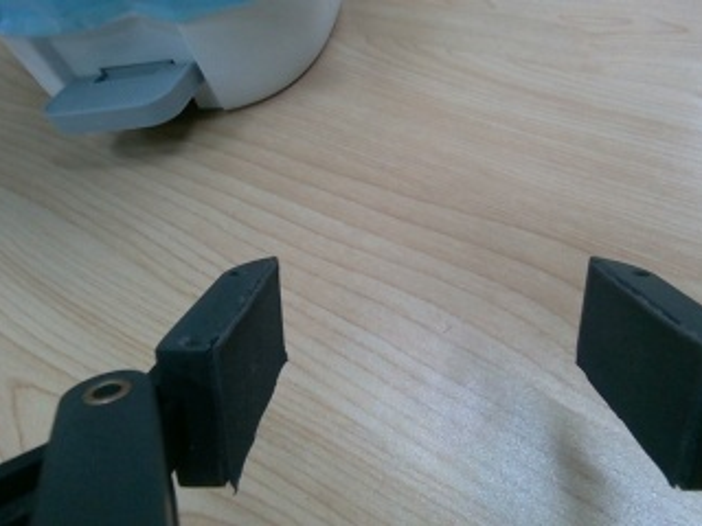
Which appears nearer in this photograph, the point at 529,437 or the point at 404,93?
the point at 529,437

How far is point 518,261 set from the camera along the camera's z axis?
154 mm

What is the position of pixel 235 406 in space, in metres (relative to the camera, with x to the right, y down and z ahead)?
(-0.018, 0.022, 0.075)

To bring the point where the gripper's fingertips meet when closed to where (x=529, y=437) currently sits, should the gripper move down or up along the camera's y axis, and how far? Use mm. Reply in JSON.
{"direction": "down", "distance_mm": 39}

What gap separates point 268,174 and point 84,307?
0.290ft

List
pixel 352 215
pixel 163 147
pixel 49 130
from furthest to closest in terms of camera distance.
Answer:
1. pixel 49 130
2. pixel 163 147
3. pixel 352 215

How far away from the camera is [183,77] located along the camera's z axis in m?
0.22

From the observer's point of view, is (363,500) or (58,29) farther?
(58,29)

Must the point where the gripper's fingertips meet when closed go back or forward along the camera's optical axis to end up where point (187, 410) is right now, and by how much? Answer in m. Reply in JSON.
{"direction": "back", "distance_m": 0.040}

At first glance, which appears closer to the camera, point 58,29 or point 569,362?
point 569,362

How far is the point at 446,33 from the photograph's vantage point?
25.3 cm

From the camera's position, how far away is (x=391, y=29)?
0.27 metres

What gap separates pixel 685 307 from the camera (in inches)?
2.85

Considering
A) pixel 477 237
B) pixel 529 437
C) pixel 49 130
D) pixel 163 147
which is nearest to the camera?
pixel 529 437

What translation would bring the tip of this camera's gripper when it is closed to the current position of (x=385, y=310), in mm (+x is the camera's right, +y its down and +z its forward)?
(-7, 9, 44)

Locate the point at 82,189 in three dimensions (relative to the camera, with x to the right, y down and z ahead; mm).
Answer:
(-127, -35, 237)

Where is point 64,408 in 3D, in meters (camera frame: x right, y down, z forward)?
(-0.037, 0.019, 0.065)

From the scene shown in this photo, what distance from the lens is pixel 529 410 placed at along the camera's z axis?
4.90 inches

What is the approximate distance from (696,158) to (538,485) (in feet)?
0.43

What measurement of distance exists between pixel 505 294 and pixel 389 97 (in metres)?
0.12

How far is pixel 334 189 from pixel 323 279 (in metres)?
0.04

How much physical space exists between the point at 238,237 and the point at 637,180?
5.93 inches

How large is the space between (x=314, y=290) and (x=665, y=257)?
0.375ft

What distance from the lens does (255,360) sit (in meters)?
0.09

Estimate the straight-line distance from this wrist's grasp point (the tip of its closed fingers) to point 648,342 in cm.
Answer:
4.8

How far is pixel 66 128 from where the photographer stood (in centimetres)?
22.6

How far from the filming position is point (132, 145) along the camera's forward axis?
9.88 inches
